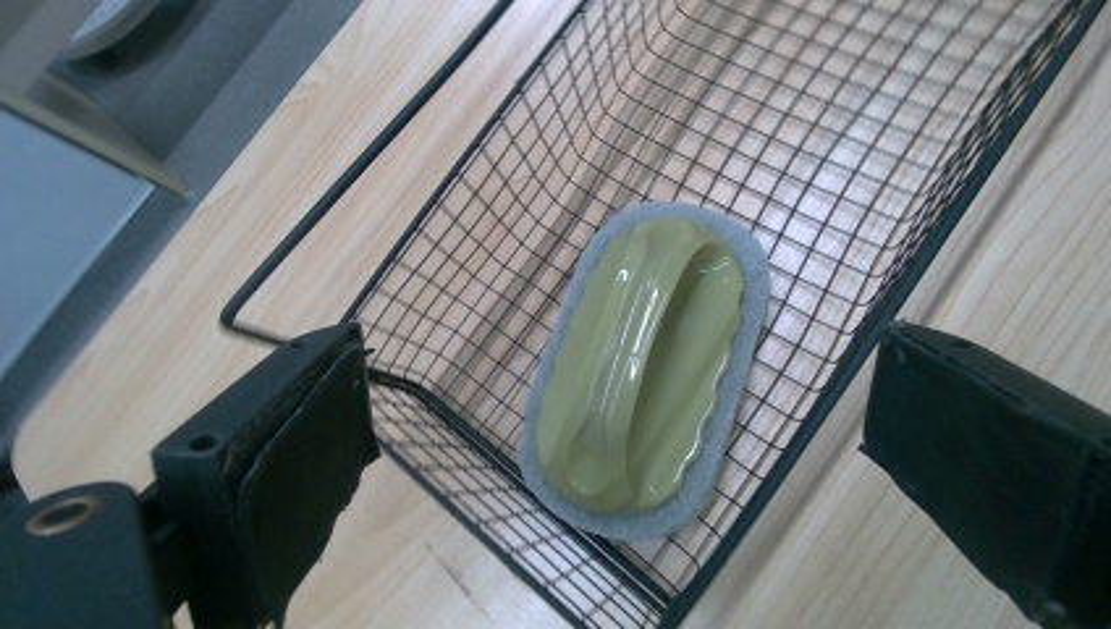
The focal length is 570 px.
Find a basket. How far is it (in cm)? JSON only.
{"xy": [818, 116], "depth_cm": 25.2}
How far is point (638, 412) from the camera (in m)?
0.20
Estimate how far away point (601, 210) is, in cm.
27.0
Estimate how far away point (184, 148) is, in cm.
129.6
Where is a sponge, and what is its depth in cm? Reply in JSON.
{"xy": [643, 370], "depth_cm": 19.2}
